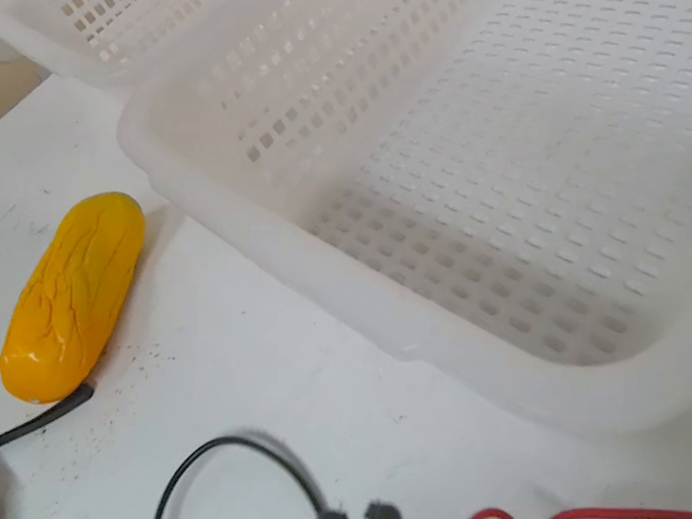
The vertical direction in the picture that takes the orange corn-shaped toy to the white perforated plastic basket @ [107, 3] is up.
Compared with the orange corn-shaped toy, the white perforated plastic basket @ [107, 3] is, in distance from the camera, farther.
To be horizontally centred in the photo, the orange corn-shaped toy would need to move right.
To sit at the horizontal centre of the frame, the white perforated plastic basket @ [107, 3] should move right.
